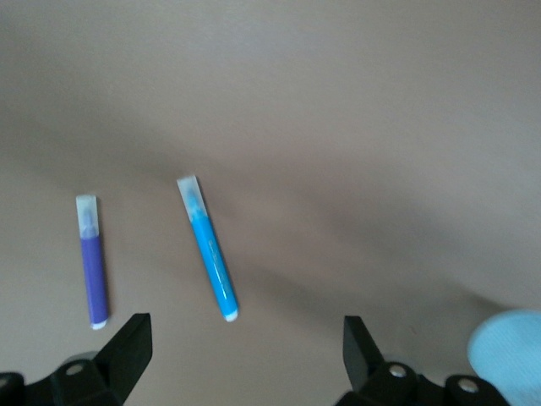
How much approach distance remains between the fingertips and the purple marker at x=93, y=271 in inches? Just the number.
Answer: 5.1
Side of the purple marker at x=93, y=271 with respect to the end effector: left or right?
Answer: left
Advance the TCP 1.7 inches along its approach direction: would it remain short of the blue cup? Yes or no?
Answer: Yes
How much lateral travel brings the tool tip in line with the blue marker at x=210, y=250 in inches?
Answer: left 1.6
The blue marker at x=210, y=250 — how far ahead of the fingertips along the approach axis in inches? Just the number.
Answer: 4.5
